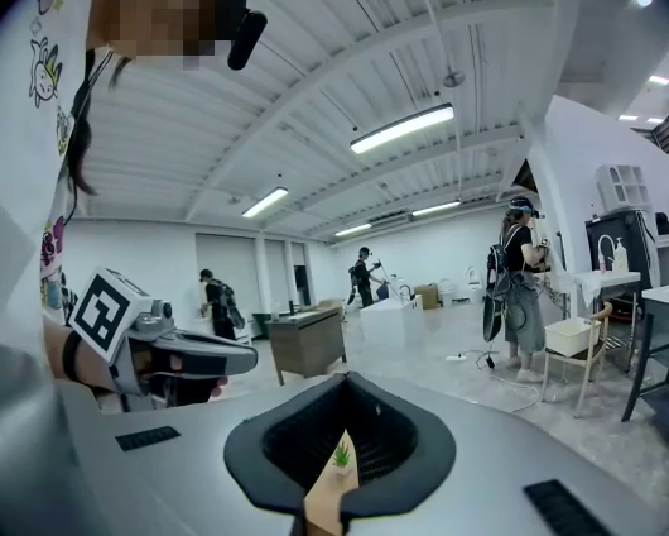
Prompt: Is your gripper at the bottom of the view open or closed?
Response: It looks open.

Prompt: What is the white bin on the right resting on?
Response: The white bin is resting on the seat of a wooden chair.

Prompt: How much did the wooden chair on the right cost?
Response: I can't tell the chair's price from this photo.

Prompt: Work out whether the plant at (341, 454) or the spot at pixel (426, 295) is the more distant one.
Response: Depth comparison of the plant at (341, 454) and the spot at pixel (426, 295): the farther is the spot at pixel (426, 295).

